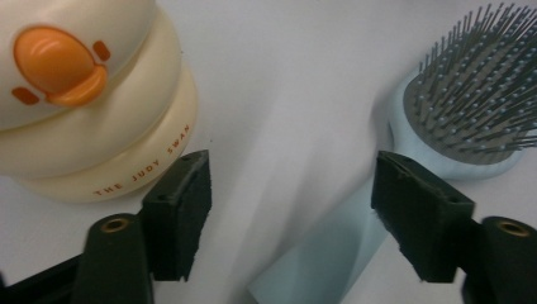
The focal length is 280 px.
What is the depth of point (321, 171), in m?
0.154
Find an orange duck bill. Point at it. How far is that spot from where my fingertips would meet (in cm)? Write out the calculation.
Where the fingertips would meet: at (291, 170), depth: about 11.4 cm
Orange duck bill: at (60, 66), depth: about 7.2 cm
Ahead = object depth - fingertip depth = 7.2 - 11.4 = -4.2 cm
Right of the fingertips: about -6.5 cm
Down from the fingertips: about -3.0 cm
Distance = sqrt(ahead^2 + right^2 + down^2) = sqrt((-4.2)^2 + (-6.5)^2 + (-3.0)^2) = 8.3 cm
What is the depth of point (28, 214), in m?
0.145
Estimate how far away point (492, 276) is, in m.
0.053
